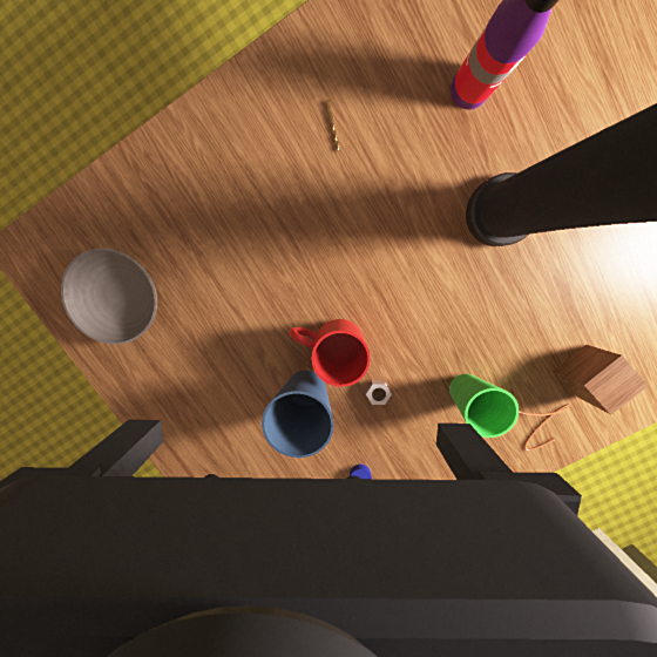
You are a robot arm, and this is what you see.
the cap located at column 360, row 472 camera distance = 47.9 cm
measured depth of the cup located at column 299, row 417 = 44.2 cm
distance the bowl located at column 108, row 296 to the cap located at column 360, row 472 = 45.4 cm
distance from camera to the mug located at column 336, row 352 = 45.4 cm
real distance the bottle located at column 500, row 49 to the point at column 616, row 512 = 192.2 cm
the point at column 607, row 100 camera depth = 38.9 cm
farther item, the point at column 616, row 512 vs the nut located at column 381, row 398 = the point at column 616, row 512
